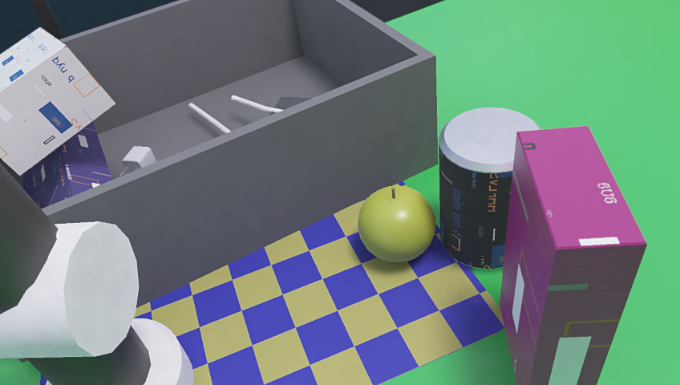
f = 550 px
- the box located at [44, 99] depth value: 42.2 centimetres.
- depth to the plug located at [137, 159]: 57.1 centimetres.
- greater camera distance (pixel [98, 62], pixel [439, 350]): Pixel [98, 62].
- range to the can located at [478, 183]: 37.6 centimetres.
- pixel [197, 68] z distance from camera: 67.5 centimetres.
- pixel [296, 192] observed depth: 47.2 centimetres.
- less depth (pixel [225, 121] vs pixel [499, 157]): Pixel [499, 157].
